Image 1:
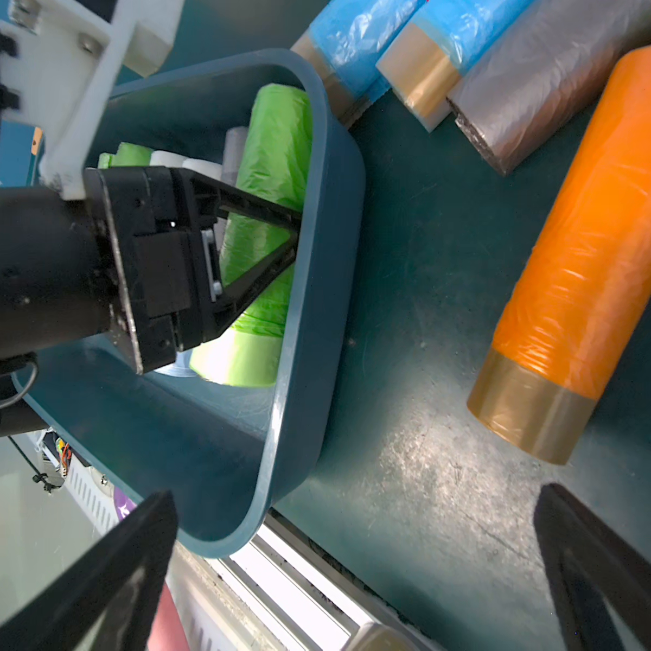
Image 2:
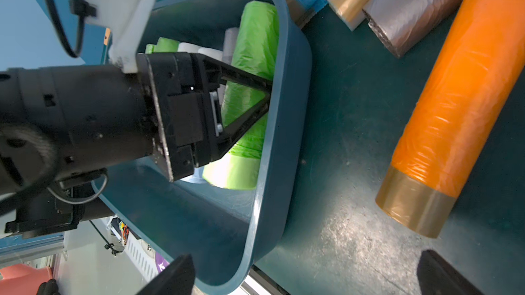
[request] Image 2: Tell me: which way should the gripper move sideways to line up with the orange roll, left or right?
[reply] right
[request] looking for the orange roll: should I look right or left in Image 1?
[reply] right
